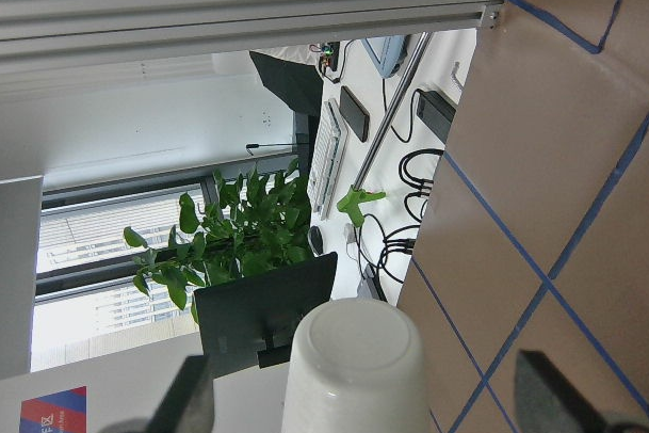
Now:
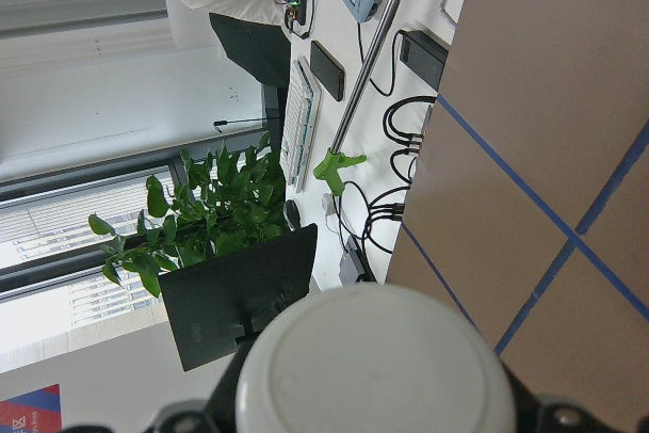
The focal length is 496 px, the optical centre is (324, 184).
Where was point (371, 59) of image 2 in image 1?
[393, 109]
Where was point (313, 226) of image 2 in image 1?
[334, 254]
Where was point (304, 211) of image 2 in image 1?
[327, 238]
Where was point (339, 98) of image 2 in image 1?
[363, 139]
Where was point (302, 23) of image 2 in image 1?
[334, 70]
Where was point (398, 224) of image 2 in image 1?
[408, 257]
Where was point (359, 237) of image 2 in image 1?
[375, 265]
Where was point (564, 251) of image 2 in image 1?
[539, 292]
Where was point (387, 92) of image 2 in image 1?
[405, 139]
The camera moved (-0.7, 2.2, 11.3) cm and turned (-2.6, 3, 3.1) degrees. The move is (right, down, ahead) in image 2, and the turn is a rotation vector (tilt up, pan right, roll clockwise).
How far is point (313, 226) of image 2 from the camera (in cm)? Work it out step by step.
In image 1: (334, 254)
Lens distortion: small
Corrected for the turn = (334, 254) rotated by (2.6, -3, -3.1) degrees = (311, 231)
Disparity in y = 231 − 226 = 5 px, too small to triangulate
Depth by eye ≈ 97.2 cm
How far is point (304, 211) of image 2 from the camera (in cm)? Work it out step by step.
In image 1: (327, 238)
Lens distortion: small
Corrected for the turn = (327, 238) rotated by (2.6, -3, -3.1) degrees = (303, 216)
Disparity in y = 216 − 211 = 5 px, too small to triangulate
Depth by eye ≈ 153.2 cm
